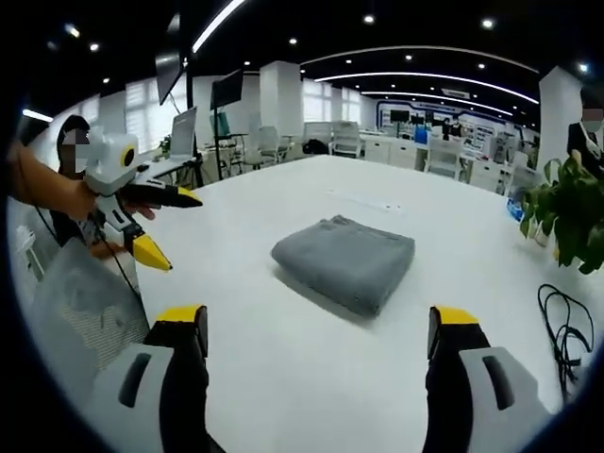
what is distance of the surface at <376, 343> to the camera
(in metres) 0.199 metres.
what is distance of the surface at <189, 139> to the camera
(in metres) 0.737 metres.
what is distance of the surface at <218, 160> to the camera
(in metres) 1.870 metres.
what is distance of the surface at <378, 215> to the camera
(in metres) 0.494 metres.
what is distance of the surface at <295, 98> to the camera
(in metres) 4.195 metres.
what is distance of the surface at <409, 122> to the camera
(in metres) 4.841 metres.
